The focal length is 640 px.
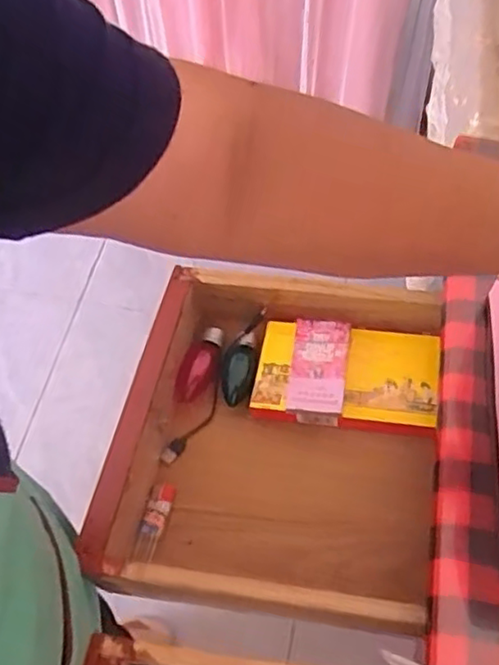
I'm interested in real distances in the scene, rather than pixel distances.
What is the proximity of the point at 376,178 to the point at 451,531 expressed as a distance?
27.2cm

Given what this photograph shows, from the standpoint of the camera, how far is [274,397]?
61.2cm

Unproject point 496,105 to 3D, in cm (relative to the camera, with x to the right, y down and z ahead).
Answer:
(29.7, -27.4, 74.0)

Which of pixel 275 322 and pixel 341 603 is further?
pixel 275 322

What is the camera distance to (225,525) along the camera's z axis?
59.1 cm

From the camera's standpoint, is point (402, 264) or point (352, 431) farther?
point (352, 431)

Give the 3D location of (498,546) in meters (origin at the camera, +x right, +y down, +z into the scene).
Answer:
(0.172, 0.148, 0.421)

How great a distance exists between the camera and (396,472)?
1.917ft

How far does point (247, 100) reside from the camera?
0.962 ft

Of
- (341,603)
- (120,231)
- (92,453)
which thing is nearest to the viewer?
(120,231)

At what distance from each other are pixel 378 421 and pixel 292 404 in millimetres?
84

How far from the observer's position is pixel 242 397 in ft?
2.113

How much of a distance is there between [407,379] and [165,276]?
937 mm

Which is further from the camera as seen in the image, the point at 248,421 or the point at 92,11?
the point at 248,421

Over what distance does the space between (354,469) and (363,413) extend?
5.4cm

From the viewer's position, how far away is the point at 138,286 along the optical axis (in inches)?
57.93

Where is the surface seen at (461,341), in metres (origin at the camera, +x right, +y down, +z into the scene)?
(0.177, 0.008, 0.512)

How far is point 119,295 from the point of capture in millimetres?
1472

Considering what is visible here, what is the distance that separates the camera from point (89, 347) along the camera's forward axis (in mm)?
1421

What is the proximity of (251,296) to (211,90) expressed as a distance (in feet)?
1.177

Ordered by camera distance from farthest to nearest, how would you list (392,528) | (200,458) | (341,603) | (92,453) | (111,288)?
(111,288), (92,453), (200,458), (392,528), (341,603)

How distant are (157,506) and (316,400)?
0.573 ft

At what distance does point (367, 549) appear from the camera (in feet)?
1.838
